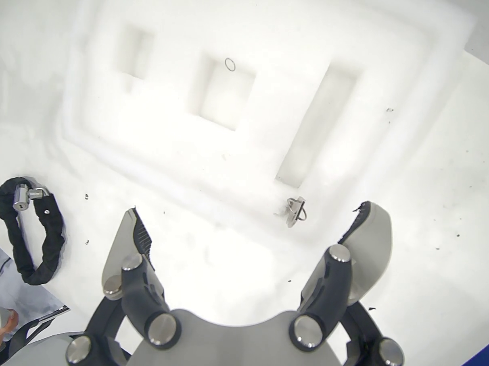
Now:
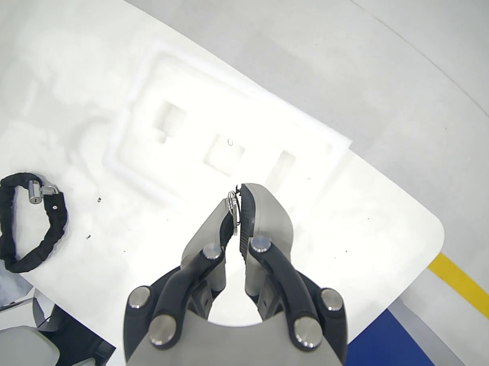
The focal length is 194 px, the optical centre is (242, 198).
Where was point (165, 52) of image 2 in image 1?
out of view
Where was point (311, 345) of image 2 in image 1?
on the gripper
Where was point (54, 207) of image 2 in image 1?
[46, 212]
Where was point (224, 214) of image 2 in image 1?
moved
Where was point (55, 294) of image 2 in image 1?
[75, 306]
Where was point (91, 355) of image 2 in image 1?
hidden
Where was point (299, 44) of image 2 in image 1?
out of view
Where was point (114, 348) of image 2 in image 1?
hidden
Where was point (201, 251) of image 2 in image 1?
moved
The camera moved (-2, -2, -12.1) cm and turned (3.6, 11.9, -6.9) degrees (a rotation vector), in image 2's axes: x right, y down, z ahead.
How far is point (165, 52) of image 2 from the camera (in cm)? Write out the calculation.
In image 1: out of view, so can't triangulate
Estimated depth ~ 25.8 cm
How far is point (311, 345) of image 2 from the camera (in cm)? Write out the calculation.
In image 1: it moves with the camera, so can't triangulate
Estimated depth ~ 5.3 cm
